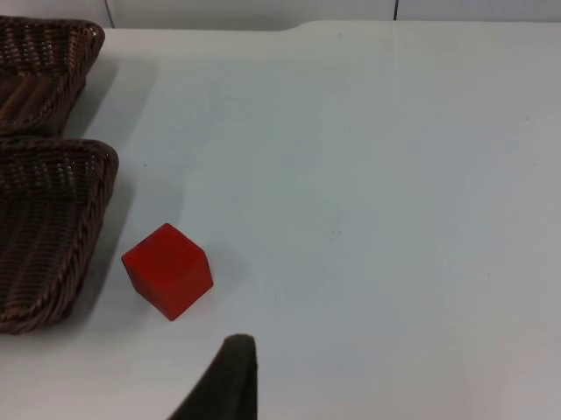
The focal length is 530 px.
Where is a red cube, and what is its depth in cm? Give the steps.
Pixel: (168, 270)
Edge pixels: (143, 241), (196, 300)
Size in pixels = √((196 − 143)² + (300 − 241)²) = 79 px
Actual size ≈ 6.6 cm
Depth = focal length × actual size / size in pixels = 530 × 6.6 / 79 = 44.3 cm
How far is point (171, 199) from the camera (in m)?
0.53
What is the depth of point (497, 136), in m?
0.57
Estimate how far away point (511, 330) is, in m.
0.42
